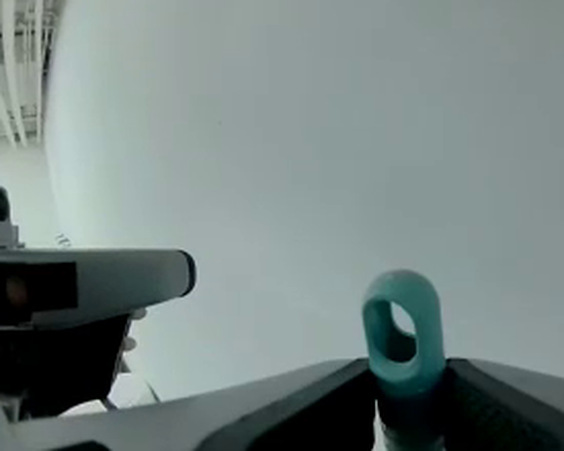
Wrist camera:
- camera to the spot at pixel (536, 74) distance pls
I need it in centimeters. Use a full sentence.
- The camera sees the spot at pixel (536, 74) at a depth of 11.2 cm.
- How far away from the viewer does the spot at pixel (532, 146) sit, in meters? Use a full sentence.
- The spot at pixel (532, 146) appears at a camera distance of 0.124 m.
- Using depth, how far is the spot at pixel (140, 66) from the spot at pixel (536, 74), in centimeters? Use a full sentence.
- A straight line from the spot at pixel (140, 66) to the spot at pixel (536, 74) would be 55.6 cm long.
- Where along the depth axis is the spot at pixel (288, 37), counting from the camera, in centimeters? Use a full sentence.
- The spot at pixel (288, 37) has a depth from the camera of 25.0 cm.
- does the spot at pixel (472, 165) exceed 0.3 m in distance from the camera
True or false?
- False.
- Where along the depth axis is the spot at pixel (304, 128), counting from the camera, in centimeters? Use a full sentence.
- The spot at pixel (304, 128) appears at a camera distance of 25.8 cm.
